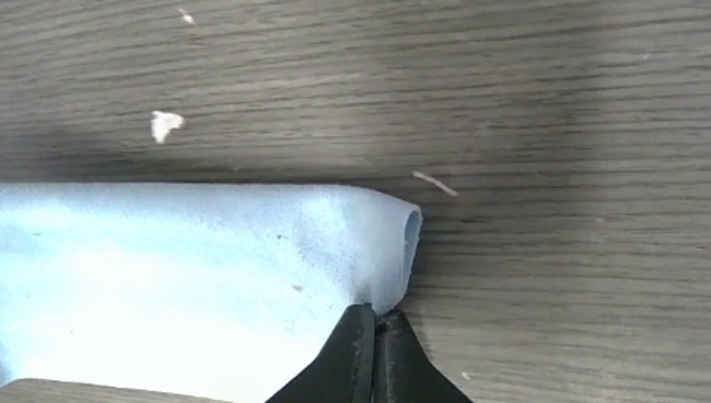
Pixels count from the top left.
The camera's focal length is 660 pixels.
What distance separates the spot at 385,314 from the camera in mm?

141 mm

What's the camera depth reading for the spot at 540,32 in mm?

114 mm

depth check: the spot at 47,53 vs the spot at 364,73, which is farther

the spot at 47,53

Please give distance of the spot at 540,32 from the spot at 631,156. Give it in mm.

28 mm

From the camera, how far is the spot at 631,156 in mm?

117 mm

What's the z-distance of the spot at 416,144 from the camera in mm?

133 mm

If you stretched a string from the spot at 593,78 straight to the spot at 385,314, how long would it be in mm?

64 mm

